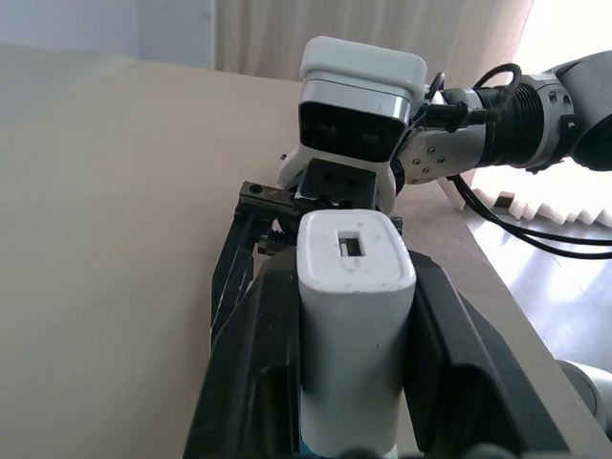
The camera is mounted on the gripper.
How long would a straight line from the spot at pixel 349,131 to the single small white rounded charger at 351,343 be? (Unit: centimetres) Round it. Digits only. 10
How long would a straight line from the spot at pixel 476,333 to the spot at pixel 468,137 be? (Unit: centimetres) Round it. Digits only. 21
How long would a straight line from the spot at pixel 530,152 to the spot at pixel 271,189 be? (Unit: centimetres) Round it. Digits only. 19
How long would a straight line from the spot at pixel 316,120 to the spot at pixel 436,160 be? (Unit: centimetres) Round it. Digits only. 13
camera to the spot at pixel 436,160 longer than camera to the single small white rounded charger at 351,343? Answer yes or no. yes
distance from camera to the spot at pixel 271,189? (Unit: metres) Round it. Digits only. 0.19
